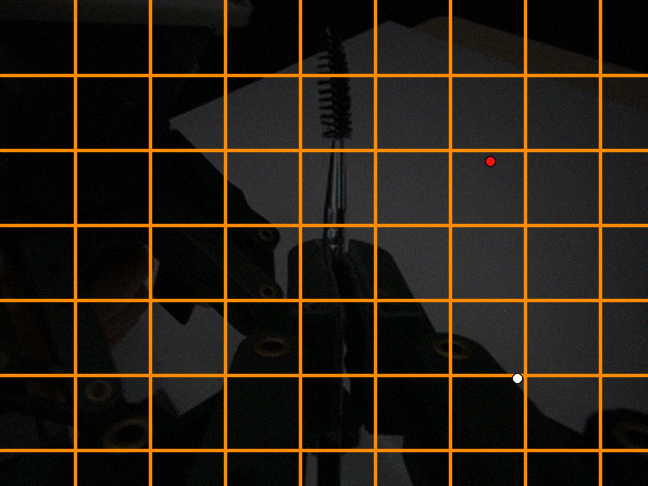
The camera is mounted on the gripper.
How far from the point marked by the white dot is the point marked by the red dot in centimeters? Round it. 19
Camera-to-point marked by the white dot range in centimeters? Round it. 25
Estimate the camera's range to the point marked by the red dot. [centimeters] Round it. 38
